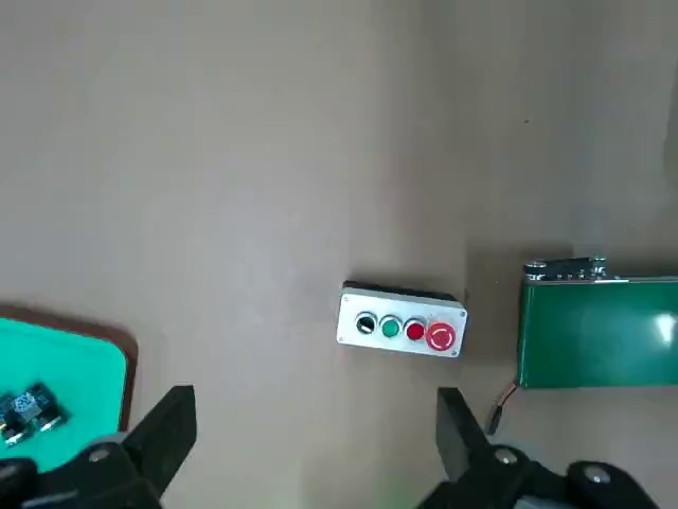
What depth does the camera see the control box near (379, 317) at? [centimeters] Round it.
approximately 55 centimeters
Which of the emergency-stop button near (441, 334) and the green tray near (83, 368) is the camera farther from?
the green tray
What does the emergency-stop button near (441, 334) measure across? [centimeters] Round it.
approximately 4 centimeters
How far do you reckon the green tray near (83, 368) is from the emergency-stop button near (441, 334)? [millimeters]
approximately 546 millimeters
